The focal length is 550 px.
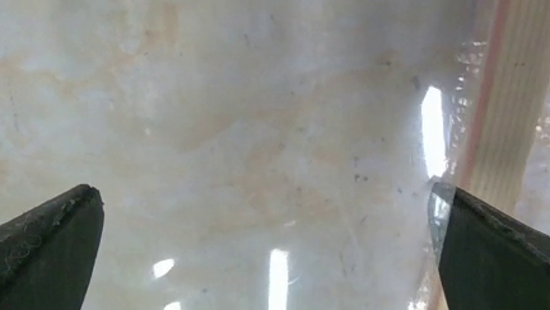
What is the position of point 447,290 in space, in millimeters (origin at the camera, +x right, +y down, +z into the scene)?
(42, 33, 137)

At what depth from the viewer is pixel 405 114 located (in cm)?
18.1

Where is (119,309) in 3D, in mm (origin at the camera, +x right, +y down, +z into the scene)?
(-74, 73, 267)

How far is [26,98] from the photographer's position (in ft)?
0.72

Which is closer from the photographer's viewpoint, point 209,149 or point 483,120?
point 483,120

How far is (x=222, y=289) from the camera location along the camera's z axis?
0.24 m

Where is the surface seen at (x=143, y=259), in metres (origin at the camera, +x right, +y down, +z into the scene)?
(-0.058, 0.046, 0.246)

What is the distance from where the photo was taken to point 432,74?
0.17 metres

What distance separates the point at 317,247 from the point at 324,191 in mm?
26

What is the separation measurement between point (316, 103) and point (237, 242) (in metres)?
0.07

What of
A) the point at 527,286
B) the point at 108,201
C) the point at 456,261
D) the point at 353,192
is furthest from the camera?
the point at 108,201

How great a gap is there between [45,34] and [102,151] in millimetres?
51

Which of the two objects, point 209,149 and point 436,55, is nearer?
point 436,55

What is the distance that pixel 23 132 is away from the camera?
0.23 meters

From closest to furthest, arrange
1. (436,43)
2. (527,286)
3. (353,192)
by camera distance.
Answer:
(527,286), (436,43), (353,192)

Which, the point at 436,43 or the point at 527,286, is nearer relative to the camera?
the point at 527,286

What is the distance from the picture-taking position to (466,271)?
4.84 inches

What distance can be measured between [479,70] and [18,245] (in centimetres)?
13.5

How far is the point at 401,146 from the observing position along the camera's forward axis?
187 millimetres

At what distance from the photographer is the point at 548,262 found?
3.59 inches

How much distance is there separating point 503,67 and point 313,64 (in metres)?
0.06

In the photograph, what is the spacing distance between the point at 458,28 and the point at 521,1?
0.02 m

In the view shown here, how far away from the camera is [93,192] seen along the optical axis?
0.14 m
